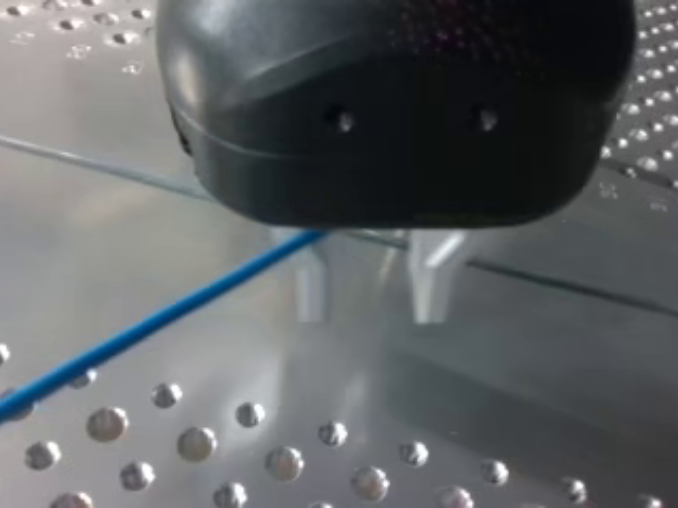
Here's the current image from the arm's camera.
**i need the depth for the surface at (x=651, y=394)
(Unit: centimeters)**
That's 18.2cm.

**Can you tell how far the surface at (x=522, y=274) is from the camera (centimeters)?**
Around 20.4cm.

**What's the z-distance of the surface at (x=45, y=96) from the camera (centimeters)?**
About 21.2cm from the camera.

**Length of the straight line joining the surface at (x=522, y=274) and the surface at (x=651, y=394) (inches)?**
approx 2.0in

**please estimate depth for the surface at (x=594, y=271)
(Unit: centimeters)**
About 21.2cm from the camera.

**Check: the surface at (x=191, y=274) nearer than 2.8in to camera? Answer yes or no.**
no

